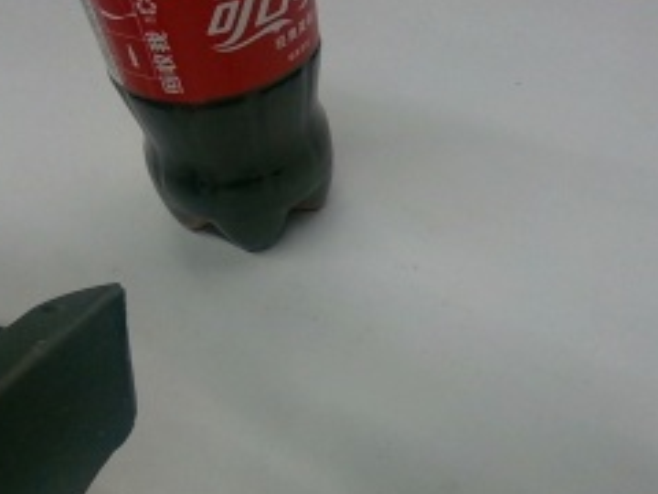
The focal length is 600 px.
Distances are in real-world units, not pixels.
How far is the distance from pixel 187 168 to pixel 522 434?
0.121 meters

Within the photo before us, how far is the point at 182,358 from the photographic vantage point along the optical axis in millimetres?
178

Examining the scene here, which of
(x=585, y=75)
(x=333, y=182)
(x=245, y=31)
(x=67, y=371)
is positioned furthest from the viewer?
(x=585, y=75)

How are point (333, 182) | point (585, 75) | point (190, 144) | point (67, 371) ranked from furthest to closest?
1. point (585, 75)
2. point (333, 182)
3. point (190, 144)
4. point (67, 371)

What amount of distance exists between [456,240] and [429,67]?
104mm

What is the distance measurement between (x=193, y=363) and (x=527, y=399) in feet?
0.314

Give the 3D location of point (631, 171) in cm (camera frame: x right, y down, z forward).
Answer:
(11.2, -2.8, 21.3)

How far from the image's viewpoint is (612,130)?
9.00 inches

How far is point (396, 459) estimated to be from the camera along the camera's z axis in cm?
15.1

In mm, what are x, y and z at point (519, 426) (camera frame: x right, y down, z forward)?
(51, 48, 154)

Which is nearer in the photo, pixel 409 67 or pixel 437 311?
pixel 437 311

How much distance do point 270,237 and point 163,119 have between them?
0.052 meters

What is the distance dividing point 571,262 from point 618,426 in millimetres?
56

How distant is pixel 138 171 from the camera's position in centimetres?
23.6

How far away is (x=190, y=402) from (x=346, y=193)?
0.092 metres

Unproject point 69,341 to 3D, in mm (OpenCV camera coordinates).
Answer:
(-31, 12, 74)

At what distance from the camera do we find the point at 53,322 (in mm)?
77

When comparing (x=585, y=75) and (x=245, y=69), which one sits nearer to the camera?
(x=245, y=69)

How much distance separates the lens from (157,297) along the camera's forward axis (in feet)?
0.635

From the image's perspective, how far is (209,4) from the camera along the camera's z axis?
0.141 meters

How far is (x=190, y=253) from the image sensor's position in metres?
0.205

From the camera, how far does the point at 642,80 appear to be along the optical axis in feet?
0.813
